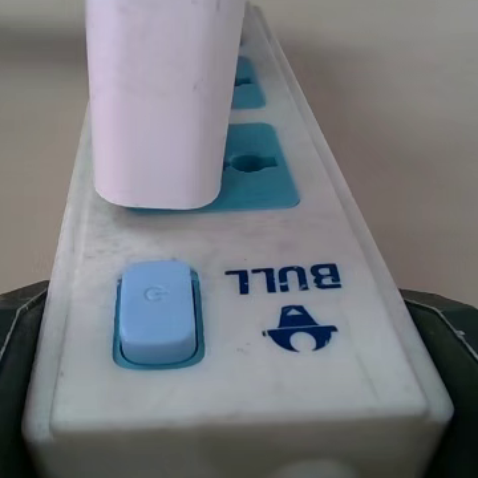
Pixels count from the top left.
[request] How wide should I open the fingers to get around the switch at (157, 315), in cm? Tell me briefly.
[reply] The switch at (157, 315) is approximately 1.0 centimetres in width.
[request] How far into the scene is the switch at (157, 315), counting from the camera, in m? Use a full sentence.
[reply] In this image, the depth of the switch at (157, 315) is roughly 0.072 metres.
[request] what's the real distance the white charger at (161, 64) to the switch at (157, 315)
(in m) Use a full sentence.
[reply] Measured point to point, the white charger at (161, 64) and the switch at (157, 315) are 0.036 metres apart.
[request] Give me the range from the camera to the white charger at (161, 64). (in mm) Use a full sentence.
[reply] In this image, the depth of the white charger at (161, 64) is roughly 75 millimetres.
